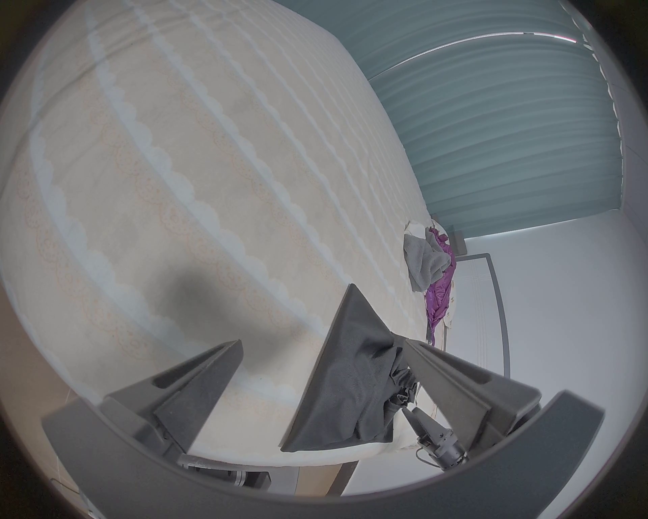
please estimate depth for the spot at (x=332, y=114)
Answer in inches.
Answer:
About 11.2 in.
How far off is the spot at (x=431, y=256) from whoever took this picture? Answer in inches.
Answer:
17.7 in from the camera.
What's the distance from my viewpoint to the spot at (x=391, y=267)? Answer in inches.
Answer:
That's 14.5 in.
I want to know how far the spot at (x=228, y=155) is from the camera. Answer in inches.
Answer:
The camera is 5.1 in from the spot at (x=228, y=155).
